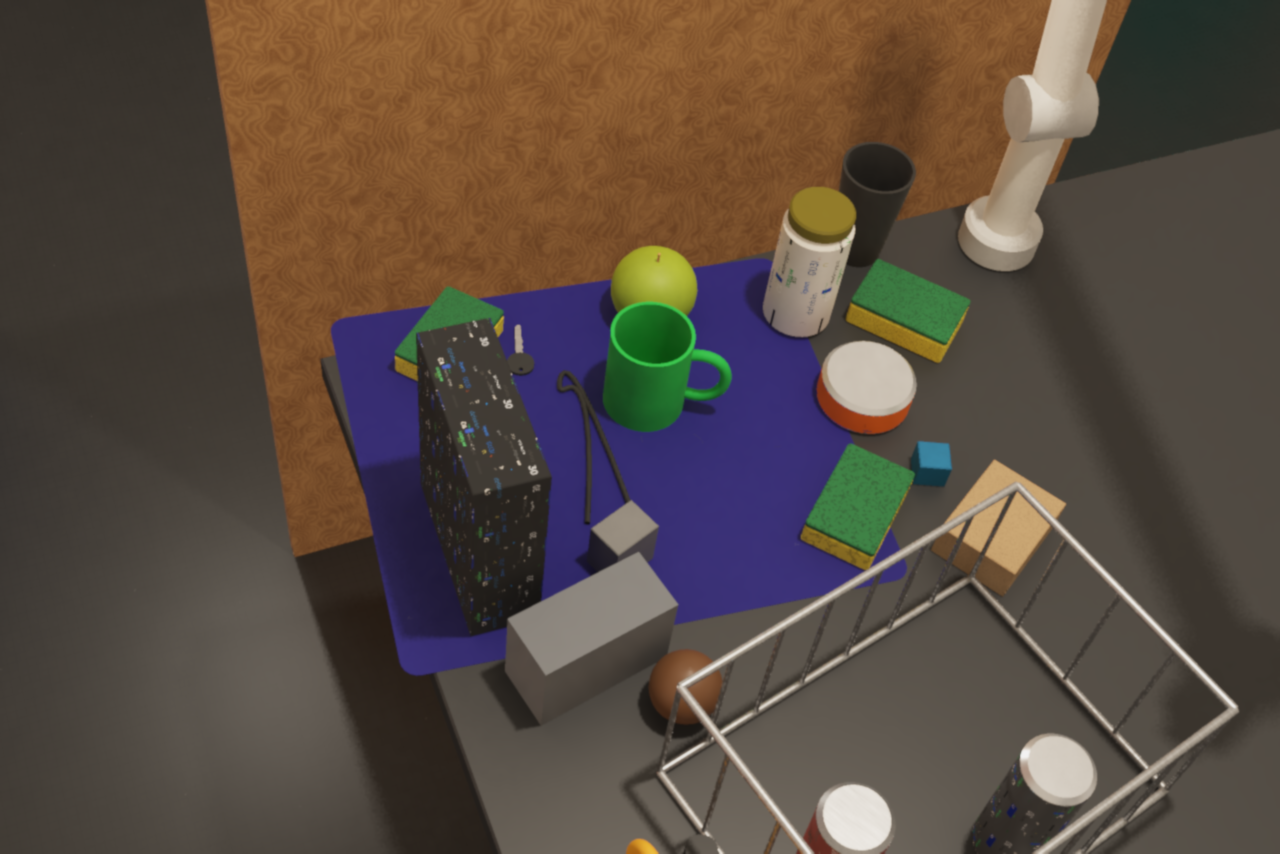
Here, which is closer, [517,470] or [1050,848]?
[1050,848]

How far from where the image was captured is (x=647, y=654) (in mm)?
1209

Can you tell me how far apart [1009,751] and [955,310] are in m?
0.429

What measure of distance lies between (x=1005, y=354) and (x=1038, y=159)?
7.15 inches

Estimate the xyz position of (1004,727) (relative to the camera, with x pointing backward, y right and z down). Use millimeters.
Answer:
(-1227, 287, 236)

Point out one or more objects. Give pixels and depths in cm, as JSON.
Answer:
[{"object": "block", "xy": [931, 463], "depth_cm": 134.3}, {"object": "can", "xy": [866, 387], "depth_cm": 137.7}]

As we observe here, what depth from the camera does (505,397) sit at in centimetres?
112.6

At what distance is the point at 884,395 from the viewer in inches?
54.07

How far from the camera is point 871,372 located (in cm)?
138.8

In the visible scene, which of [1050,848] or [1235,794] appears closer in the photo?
[1050,848]

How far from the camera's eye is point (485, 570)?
115.8 centimetres

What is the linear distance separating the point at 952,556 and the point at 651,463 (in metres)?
0.275

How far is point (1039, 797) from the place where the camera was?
105.3cm

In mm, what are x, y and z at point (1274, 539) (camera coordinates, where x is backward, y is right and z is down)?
(-1363, 554, 98)

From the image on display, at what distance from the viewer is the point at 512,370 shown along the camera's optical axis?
4.566ft

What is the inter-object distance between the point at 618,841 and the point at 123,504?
127.8 cm

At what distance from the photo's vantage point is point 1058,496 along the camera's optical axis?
1369mm
